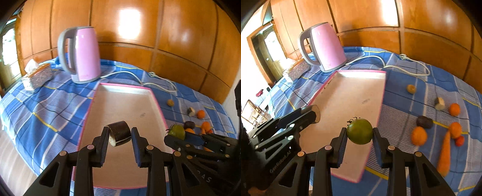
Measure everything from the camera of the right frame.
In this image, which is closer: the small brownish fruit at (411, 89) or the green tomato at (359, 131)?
It looks like the green tomato is nearer.

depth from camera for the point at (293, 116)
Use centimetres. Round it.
Its depth is about 13 cm.

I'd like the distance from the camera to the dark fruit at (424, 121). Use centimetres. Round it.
Maybe 15 cm.

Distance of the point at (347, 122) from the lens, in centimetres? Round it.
That's 21 cm.

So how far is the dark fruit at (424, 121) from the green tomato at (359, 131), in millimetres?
That's roughly 133 mm.

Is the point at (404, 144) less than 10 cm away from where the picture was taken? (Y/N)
N.

